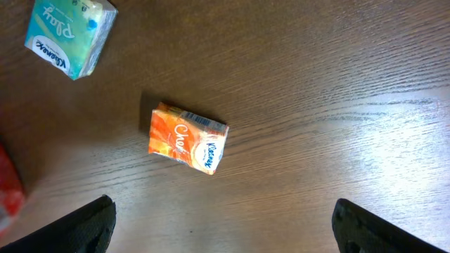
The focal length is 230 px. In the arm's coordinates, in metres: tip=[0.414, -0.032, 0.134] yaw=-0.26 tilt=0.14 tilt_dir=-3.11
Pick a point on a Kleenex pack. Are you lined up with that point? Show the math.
Kleenex pack: pixel (71, 23)
Going straight down, the gripper lands at: (244, 95)
Gap right in the picture ≈ -0.138 m
Gap up in the picture ≈ 0.065 m
Picture right, in the arm's axes = (cos(yaw), sin(yaw)) = (cos(-0.26), sin(-0.26)) = (0.966, -0.257)
Picture up, in the arm's axes = (-sin(yaw), cos(yaw)) = (0.257, 0.966)
Move = gap right * picture right + gap up * picture up = -0.138 * (0.966, -0.257) + 0.065 * (0.257, 0.966) = (-0.117, 0.098) m
Target = tip + move = (0.414, -0.032) + (-0.117, 0.098) = (0.297, 0.066) m
Length of the move = sqrt((-0.117)^2 + 0.098^2) = 0.153 m
Lined up (within 0.02 m)? 0.153 >= 0.02, so no
